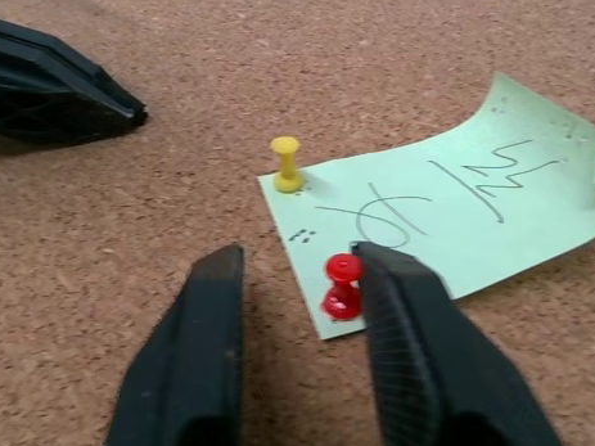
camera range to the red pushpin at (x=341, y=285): 3.9 inches
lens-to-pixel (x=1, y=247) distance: 4.7 inches
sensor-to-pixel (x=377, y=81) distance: 6.4 inches
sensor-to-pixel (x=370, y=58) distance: 6.8 inches
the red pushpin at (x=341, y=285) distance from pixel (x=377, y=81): 3.4 inches
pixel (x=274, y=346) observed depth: 4.0 inches
